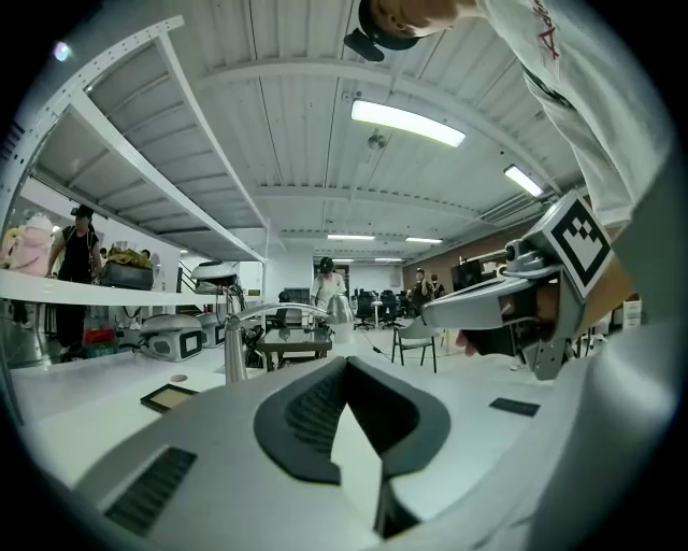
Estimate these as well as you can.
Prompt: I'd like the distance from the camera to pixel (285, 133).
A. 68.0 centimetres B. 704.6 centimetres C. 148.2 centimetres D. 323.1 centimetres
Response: C.

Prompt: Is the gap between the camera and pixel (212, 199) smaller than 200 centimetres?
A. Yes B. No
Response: A.

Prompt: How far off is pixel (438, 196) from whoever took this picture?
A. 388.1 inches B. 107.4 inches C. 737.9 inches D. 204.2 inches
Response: B.

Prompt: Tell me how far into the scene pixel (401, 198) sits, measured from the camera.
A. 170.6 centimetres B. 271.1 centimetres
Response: B.

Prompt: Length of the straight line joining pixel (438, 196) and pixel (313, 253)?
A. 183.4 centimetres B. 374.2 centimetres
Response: B.

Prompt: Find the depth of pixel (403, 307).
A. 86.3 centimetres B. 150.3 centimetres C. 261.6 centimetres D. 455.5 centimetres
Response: D.

